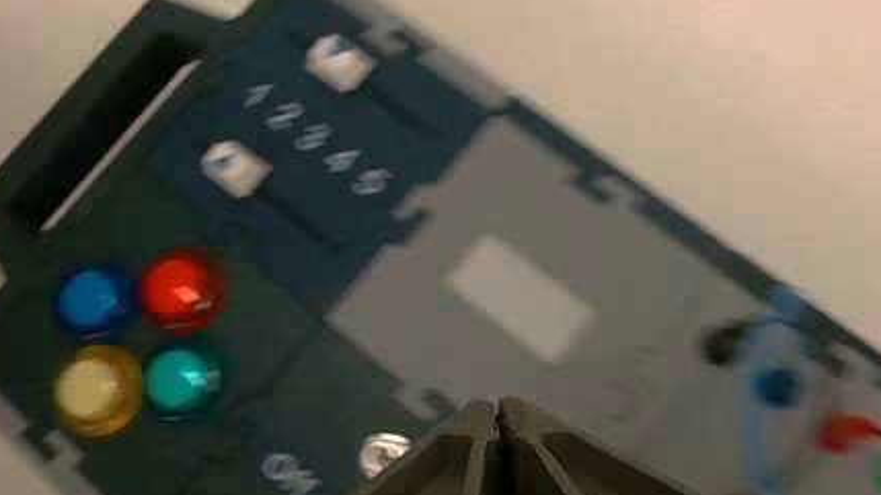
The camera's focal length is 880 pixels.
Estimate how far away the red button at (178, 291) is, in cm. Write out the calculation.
Real span ≈ 3.0 cm
Endpoints: (140, 291), (222, 291)
Span in the image = 222 - 140 = 82 px
Depth = focal length · real span / span in the image = 880 · 3.0 / 82 = 32.2 cm
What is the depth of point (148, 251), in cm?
33.1
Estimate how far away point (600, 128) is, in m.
0.408
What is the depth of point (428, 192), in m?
0.322
